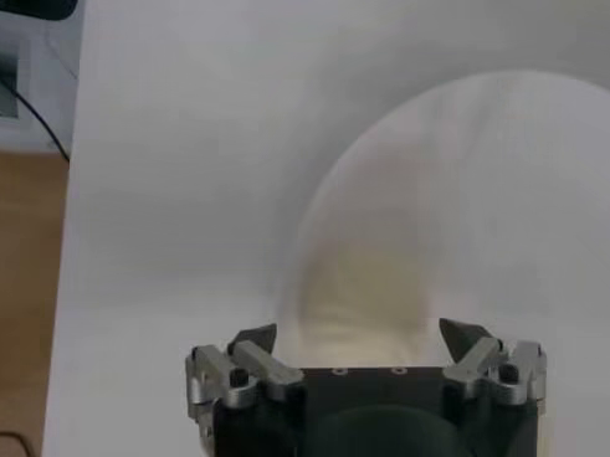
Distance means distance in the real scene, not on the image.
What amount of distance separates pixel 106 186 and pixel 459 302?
0.744 ft

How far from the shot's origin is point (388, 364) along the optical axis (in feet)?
0.839

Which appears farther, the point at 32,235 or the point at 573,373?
the point at 32,235

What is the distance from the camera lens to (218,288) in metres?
0.253

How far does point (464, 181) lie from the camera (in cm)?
25.1

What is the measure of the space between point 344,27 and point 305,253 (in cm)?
14.0

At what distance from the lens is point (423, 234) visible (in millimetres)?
253

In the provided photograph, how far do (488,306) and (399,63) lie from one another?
0.547 ft

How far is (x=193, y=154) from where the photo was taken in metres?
0.248

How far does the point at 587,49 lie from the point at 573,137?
0.068 meters

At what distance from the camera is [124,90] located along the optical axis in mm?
244

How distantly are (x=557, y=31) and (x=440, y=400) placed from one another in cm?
25.4

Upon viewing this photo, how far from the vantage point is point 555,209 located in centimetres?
25.7

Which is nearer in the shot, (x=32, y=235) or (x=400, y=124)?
(x=400, y=124)

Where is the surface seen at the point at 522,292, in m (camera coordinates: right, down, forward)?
(0.146, 0.043, 0.262)

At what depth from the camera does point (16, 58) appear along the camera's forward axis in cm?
71.0

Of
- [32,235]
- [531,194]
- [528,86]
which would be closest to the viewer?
[528,86]

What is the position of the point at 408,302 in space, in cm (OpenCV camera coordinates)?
(6.6, 4.7, 25.5)

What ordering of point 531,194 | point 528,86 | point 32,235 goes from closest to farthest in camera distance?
point 528,86 < point 531,194 < point 32,235

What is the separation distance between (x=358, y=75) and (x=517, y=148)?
0.110 meters

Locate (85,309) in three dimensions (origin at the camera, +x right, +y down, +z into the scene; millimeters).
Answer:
(-128, 48, 249)

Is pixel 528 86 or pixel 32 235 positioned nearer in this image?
pixel 528 86

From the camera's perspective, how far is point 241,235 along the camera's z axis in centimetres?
25.2
